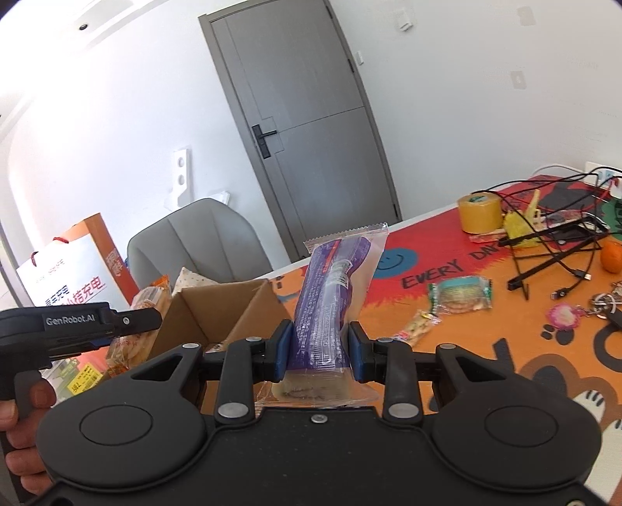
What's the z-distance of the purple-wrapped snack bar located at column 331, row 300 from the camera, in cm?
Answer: 13.1
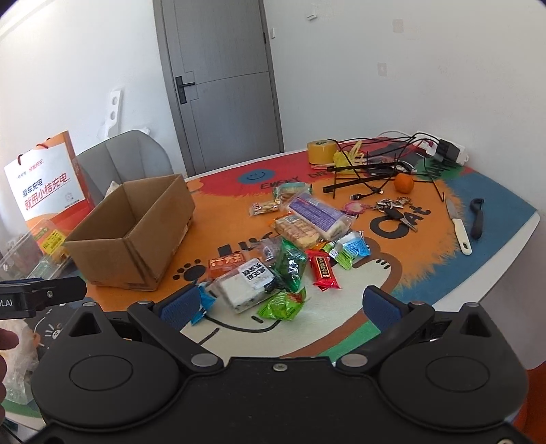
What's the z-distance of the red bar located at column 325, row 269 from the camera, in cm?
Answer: 30.8
